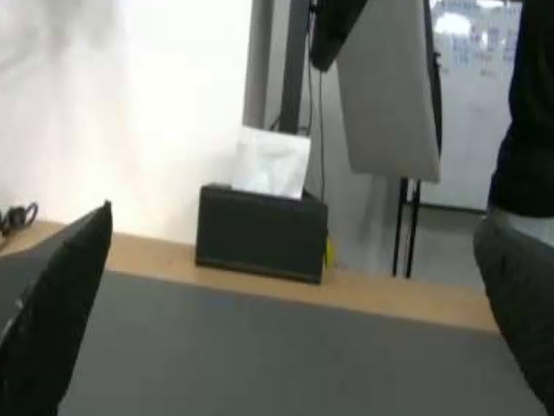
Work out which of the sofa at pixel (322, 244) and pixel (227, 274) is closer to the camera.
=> no sofa in this image
Between pixel (64, 11) and pixel (453, 5), what's closest to the camera?
=> pixel (64, 11)
Find a black tissue box. Give the pixel, then the depth in meters.
=> (263, 230), 0.718 meters
Where along the depth axis is pixel (196, 135), counting from the camera? In meters, please.
=> 0.866
